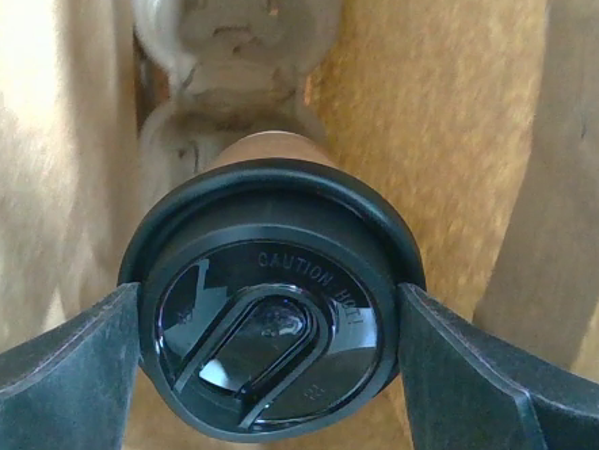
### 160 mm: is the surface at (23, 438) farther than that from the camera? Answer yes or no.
no

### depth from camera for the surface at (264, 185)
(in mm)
138 mm

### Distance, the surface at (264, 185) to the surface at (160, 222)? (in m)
0.030 m

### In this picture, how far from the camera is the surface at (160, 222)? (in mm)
140 mm

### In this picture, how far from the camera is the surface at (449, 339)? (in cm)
10.2 cm

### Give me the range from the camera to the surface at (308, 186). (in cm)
13.8 cm

